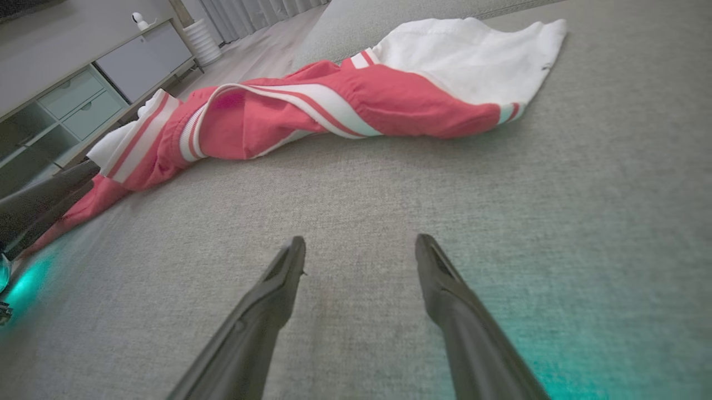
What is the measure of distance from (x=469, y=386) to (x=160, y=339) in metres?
0.130

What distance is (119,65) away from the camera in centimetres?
188.5

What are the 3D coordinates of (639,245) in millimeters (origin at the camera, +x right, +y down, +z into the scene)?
(88, 7, 82)

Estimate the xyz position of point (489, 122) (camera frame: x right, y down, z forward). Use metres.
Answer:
(0.058, -0.044, 0.119)

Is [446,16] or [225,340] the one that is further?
[446,16]

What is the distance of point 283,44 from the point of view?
227.5 centimetres

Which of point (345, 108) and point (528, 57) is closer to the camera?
point (345, 108)

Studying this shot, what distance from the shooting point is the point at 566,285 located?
0.272 feet

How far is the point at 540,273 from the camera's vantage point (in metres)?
0.087

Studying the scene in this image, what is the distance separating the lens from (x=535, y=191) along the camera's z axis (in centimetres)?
10.5

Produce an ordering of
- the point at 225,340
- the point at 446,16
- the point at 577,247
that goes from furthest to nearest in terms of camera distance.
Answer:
the point at 446,16 > the point at 577,247 > the point at 225,340

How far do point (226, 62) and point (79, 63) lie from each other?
3.715ft

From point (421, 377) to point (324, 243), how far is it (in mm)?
65

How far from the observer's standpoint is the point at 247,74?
1989 mm

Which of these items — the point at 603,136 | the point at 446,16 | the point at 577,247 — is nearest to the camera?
the point at 577,247

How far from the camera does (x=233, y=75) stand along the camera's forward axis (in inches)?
84.48

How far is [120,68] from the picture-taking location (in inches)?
74.40

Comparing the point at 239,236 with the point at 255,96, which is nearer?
the point at 239,236

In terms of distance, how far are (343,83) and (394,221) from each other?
82 millimetres

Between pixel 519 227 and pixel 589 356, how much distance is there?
44 mm

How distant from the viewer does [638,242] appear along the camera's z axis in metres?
0.083

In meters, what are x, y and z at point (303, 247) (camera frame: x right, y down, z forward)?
(-0.020, 0.009, 0.103)

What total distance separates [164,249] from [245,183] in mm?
60
